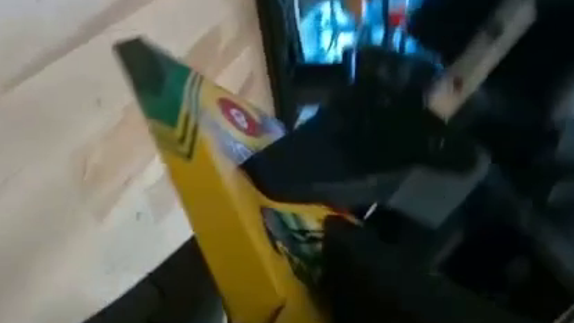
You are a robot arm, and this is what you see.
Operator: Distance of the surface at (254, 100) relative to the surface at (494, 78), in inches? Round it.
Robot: 12 inches
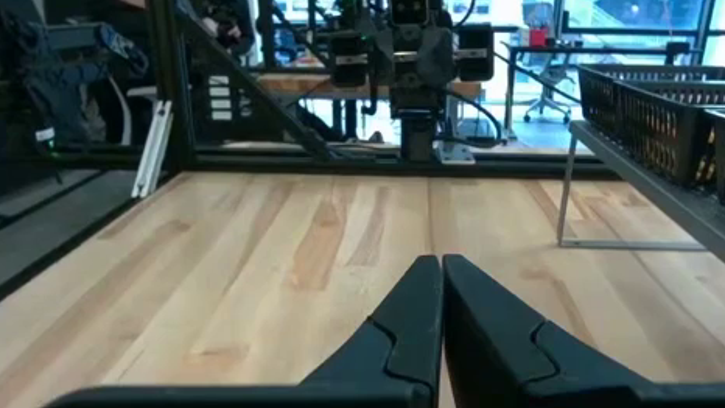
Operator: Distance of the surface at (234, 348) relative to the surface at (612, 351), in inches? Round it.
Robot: 11 inches
